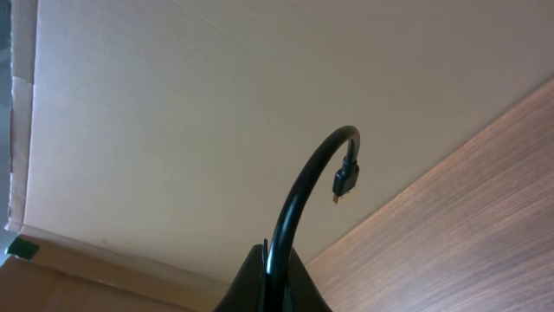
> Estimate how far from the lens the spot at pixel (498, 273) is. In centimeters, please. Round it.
40 centimeters
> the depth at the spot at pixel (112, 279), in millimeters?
793 millimeters
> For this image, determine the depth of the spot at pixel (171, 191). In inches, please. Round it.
26 inches
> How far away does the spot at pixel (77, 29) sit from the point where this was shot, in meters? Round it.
0.44 meters
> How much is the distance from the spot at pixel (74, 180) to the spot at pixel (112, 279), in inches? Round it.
13 inches
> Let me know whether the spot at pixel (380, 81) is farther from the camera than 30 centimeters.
yes
